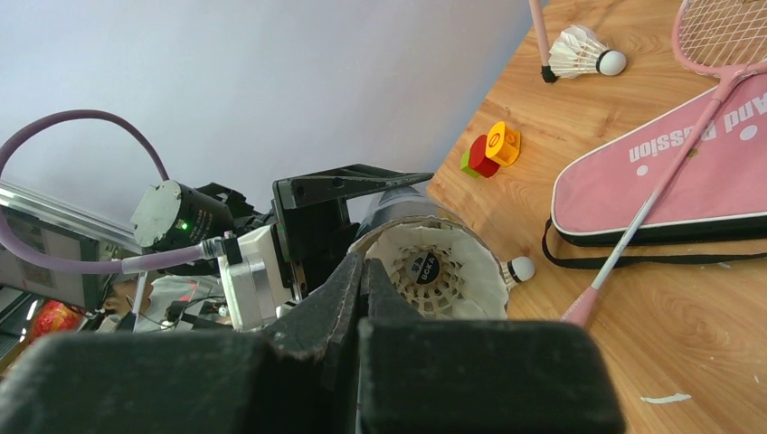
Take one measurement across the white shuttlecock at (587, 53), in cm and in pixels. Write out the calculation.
Real span ≈ 5.5 cm
Edges: (586, 27), (588, 73)
Span in pixels = sqrt((588 - 586)^2 + (73 - 27)^2) = 46 px
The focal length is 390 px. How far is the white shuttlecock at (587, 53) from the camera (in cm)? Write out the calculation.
Depth = focal length * real span / span in pixels = 390 * 5.5 / 46 = 46.6 cm
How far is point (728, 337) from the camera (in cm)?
26.1
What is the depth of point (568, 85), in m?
0.527
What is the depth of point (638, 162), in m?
0.361
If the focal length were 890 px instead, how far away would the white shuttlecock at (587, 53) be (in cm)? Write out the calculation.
Depth = focal length * real span / span in pixels = 890 * 5.5 / 46 = 106.4 cm
